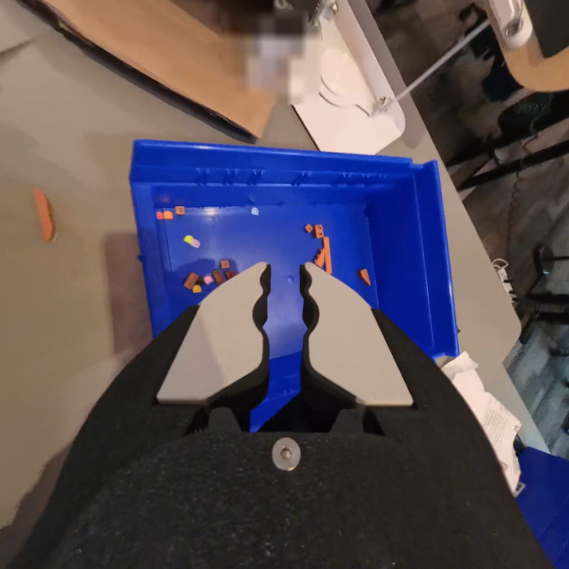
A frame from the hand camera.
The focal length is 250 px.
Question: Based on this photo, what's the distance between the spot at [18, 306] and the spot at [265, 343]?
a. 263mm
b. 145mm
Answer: a.

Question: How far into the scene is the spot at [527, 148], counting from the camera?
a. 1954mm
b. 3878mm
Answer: a.

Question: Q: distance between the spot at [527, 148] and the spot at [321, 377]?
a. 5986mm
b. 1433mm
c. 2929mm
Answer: c.

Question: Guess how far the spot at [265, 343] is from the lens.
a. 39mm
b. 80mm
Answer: b.

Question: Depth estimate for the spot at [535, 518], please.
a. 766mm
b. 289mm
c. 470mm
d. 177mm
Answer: c.

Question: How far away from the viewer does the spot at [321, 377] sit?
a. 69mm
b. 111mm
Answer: a.

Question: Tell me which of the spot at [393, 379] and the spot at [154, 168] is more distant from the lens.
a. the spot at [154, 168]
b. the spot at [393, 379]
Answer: a.

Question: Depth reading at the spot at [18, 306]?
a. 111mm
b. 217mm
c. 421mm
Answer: b.

